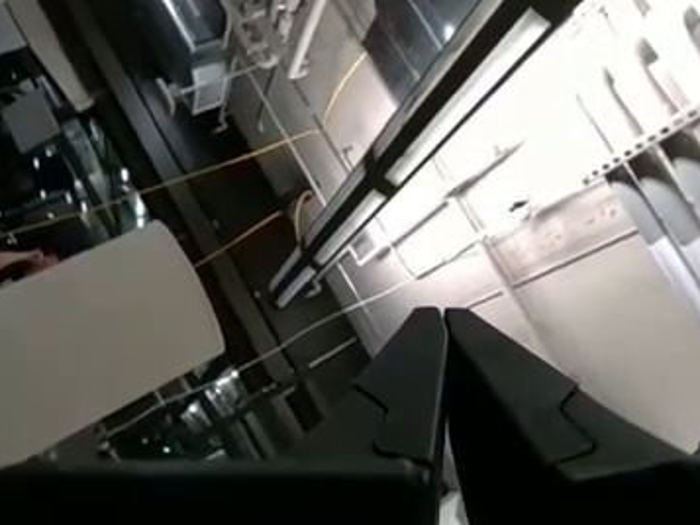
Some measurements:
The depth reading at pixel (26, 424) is 59.9 centimeters.
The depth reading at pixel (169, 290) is 63.8 centimeters.
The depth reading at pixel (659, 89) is 186.3 centimeters.
